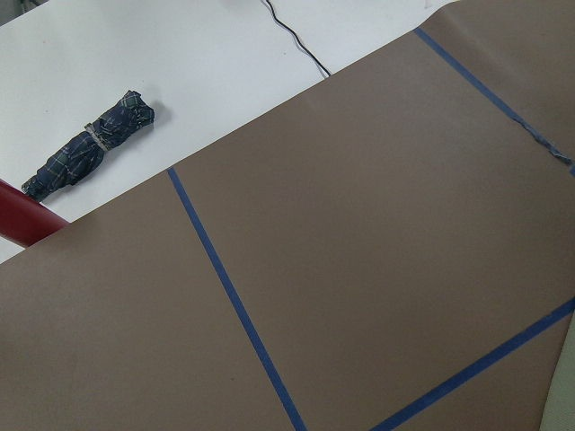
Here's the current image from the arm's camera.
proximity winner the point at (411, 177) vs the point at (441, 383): The point at (441, 383)
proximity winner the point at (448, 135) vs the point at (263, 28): The point at (448, 135)
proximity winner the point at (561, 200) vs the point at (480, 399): The point at (480, 399)
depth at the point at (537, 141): 0.493 m
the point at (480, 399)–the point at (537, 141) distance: 0.303 m
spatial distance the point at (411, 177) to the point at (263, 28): 0.471 m
